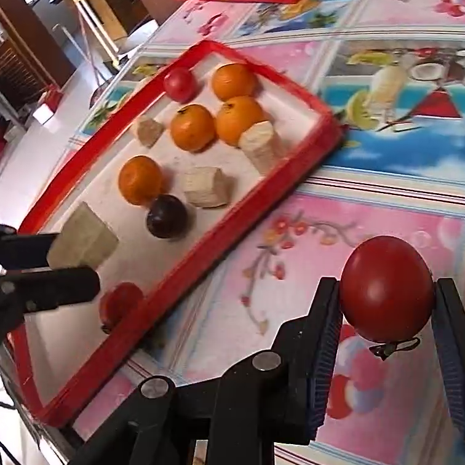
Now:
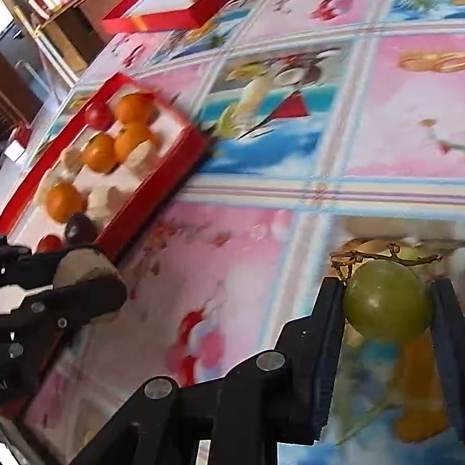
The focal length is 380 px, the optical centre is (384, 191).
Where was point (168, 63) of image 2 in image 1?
[262, 37]
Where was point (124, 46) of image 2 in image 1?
[197, 14]
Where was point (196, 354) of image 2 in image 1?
[347, 374]
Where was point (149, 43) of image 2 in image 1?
[229, 14]
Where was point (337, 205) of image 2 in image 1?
out of view
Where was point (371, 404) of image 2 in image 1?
out of view
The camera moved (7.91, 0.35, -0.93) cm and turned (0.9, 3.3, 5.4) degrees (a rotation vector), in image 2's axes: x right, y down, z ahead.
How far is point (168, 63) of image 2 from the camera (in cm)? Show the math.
In image 1: (262, 37)
Lens distortion: too large to triangulate
Depth by eye ≈ 34.2 cm
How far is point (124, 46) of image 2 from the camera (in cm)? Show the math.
In image 1: (197, 14)
Lens distortion: too large to triangulate
Depth by eye ≈ 41.4 cm
